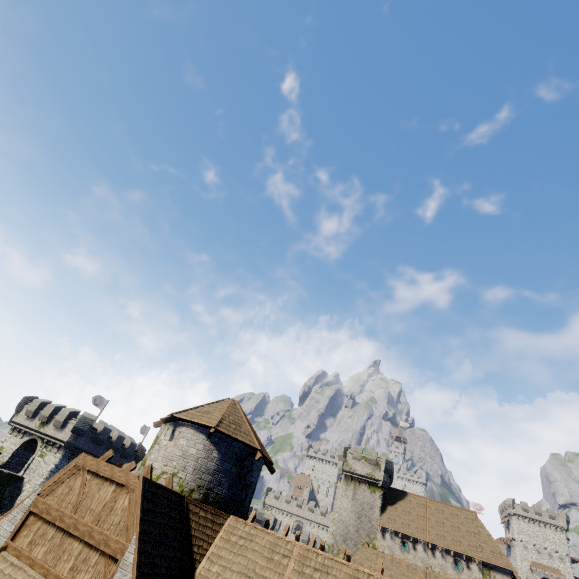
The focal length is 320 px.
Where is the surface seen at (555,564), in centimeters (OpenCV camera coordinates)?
(5698, 5957, 7100)

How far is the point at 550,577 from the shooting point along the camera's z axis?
6991cm

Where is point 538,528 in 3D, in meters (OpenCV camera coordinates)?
(56.67, 55.09, 75.25)

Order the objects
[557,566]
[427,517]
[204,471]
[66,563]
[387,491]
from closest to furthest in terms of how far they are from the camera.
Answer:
[66,563] → [204,471] → [427,517] → [387,491] → [557,566]

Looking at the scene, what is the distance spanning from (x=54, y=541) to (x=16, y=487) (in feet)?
99.5

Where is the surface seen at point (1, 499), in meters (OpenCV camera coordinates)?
(-27.03, 19.89, 29.55)

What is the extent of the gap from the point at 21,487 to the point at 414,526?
46.2m

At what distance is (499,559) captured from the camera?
3932cm

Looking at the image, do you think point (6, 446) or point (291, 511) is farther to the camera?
point (291, 511)

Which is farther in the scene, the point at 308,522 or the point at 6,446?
the point at 308,522

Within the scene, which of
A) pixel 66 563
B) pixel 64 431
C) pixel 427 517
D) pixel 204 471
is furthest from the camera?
pixel 427 517

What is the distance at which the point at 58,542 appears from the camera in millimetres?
9993

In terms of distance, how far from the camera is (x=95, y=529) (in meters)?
9.89

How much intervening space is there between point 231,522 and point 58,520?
6.14 meters

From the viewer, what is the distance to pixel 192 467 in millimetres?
13882

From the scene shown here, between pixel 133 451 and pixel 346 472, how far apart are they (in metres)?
30.4

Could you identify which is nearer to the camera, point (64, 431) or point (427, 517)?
point (64, 431)

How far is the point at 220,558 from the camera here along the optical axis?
11.7m

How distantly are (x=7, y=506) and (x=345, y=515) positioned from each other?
1562 inches

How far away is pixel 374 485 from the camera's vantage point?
1863 inches

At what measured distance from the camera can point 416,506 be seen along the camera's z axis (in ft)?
151

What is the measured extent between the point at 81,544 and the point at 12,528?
292cm

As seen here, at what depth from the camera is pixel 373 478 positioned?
47378 millimetres
